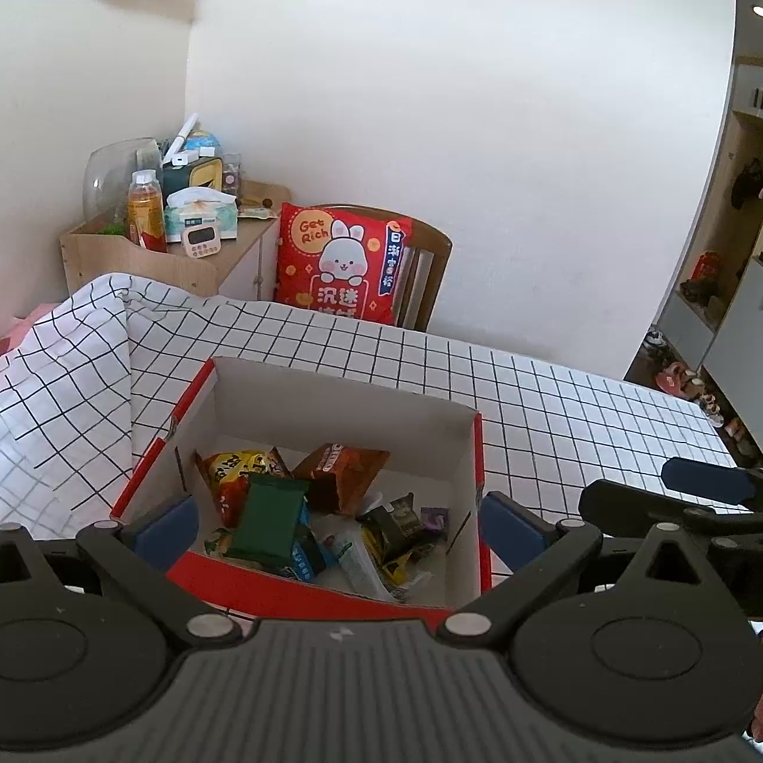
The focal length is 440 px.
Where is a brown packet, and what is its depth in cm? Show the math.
Pixel: (343, 472)
Opposite edges: (293, 472), (370, 484)
Apparent size = sqrt((370 - 293)^2 + (484 - 472)^2) = 78 px
Physical size ≈ 7.3 cm
Depth = focal length * physical size / apparent size = 440 * 7.3 / 78 = 41.2 cm
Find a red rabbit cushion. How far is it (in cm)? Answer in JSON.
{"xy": [339, 260], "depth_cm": 111.3}
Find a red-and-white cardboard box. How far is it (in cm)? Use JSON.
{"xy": [238, 404], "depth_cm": 45.9}
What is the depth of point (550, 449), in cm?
54.1
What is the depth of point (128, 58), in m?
0.678
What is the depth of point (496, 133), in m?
0.986
